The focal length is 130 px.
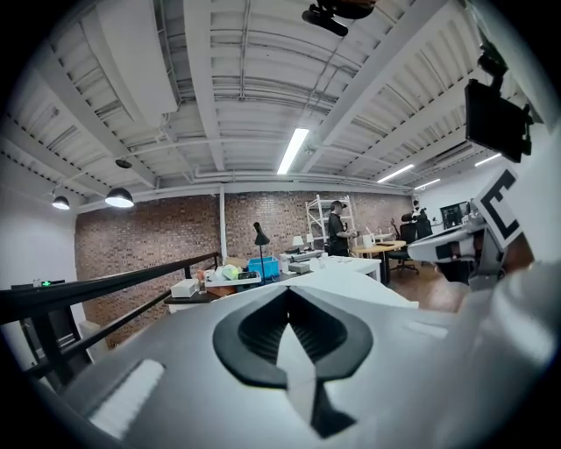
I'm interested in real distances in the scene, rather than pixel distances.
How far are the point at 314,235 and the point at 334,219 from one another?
53.33 inches

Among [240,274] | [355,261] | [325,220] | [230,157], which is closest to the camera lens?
[240,274]

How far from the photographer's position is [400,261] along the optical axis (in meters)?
2.32

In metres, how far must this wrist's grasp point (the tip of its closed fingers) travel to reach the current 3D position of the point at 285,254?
2.70

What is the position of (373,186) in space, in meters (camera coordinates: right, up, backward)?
(3.345, 1.321, -4.350)

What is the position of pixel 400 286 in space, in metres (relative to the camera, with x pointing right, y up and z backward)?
(1.950, -1.097, -1.686)

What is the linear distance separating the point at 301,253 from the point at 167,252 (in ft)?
10.17

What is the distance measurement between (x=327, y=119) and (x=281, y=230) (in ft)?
8.32

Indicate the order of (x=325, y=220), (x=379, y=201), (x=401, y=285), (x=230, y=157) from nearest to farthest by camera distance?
(x=401, y=285) → (x=230, y=157) → (x=325, y=220) → (x=379, y=201)

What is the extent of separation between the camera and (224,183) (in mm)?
3120

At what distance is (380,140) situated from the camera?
2.47m

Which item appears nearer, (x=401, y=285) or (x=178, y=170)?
(x=401, y=285)

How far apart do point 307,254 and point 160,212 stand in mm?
3621

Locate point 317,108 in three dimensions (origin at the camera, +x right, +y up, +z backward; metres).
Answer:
(0.529, 1.812, -1.708)

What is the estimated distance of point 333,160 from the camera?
323.6cm

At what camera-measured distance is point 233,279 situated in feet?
2.77

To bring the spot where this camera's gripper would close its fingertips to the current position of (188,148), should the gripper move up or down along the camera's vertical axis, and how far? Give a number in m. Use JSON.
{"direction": "up", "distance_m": 1.477}

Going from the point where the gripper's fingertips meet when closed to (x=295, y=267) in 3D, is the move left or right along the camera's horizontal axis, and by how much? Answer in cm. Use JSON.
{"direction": "right", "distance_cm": 10.1}

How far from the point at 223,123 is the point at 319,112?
5.175 ft

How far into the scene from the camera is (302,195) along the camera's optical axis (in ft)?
11.92

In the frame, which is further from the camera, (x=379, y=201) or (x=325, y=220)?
(x=379, y=201)

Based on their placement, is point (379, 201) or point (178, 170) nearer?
point (178, 170)

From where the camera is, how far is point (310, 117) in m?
1.89

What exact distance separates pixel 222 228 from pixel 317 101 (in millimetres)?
3008

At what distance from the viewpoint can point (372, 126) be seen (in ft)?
6.83

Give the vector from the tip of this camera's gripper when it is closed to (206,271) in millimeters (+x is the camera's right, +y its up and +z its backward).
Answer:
(-735, -412, -981)

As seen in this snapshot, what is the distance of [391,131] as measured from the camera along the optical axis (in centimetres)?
213.5
